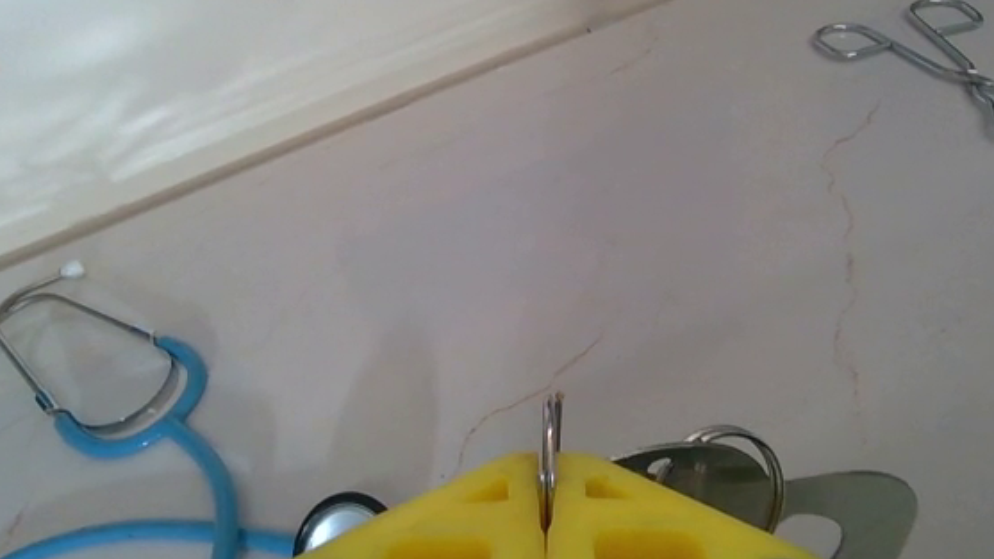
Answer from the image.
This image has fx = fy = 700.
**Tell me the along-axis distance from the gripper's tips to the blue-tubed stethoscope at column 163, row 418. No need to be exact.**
19 centimetres

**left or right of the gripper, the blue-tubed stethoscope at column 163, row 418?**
left

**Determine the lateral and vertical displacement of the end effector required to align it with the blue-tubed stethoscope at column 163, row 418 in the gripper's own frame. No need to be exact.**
left 18 centimetres, down 15 centimetres

